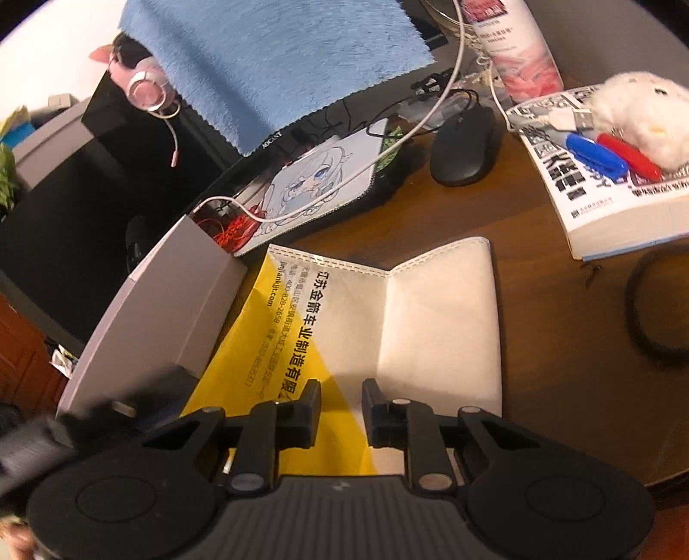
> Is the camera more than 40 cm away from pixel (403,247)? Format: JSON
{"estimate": false}
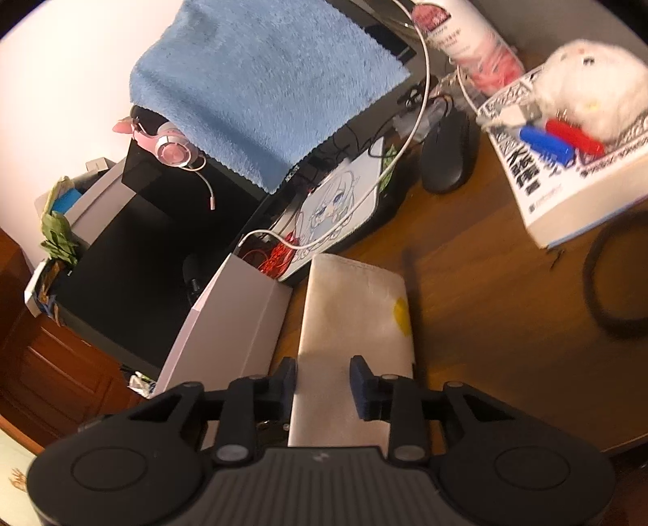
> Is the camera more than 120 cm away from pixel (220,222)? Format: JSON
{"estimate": false}
